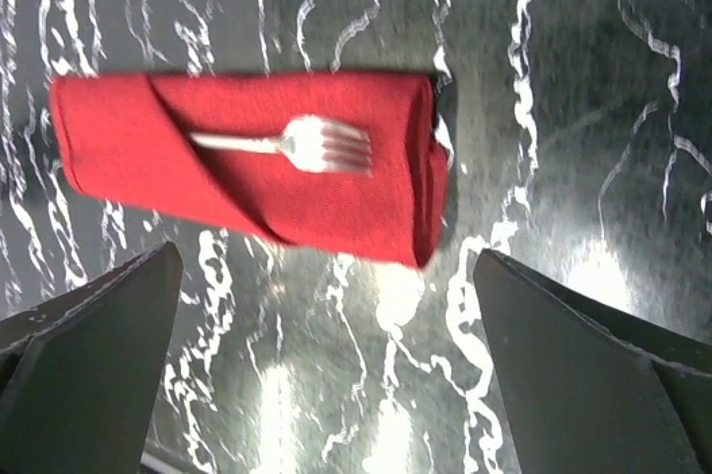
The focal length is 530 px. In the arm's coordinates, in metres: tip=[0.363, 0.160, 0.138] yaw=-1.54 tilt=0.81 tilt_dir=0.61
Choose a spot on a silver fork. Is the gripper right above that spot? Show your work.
Silver fork: pixel (318, 145)
Going straight down, the gripper lands at: (456, 181)
Offset right in the image ~ -0.063 m
Offset up in the image ~ 0.017 m
Image right, in the arm's axes = (cos(yaw), sin(yaw)) = (cos(-1.54), sin(-1.54)) = (0.031, -1.000)
Image up, in the arm's axes = (-sin(yaw), cos(yaw)) = (1.000, 0.031)
Move = offset right * image right + offset up * image up = -0.063 * (0.031, -1.000) + 0.017 * (1.000, 0.031) = (0.015, 0.064) m
Target = tip + move = (0.363, 0.160) + (0.015, 0.064) = (0.378, 0.224) m
Length of the move = sqrt(0.015**2 + 0.064**2) = 0.066 m
Lined up (within 0.02 m)? 0.066 >= 0.02, so no
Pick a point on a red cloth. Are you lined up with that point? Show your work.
Red cloth: pixel (120, 123)
Going straight down, the gripper lands at: (456, 181)
Offset right in the image ~ -0.198 m
Offset up in the image ~ 0.023 m
Image right, in the arm's axes = (cos(yaw), sin(yaw)) = (cos(-1.54), sin(-1.54)) = (0.031, -1.000)
Image up, in the arm's axes = (-sin(yaw), cos(yaw)) = (1.000, 0.031)
Move = offset right * image right + offset up * image up = -0.198 * (0.031, -1.000) + 0.023 * (1.000, 0.031) = (0.017, 0.199) m
Target = tip + move = (0.363, 0.160) + (0.017, 0.199) = (0.380, 0.359) m
Length of the move = sqrt(0.017**2 + 0.199**2) = 0.200 m
Lined up (within 0.02 m)? 0.200 >= 0.02, so no
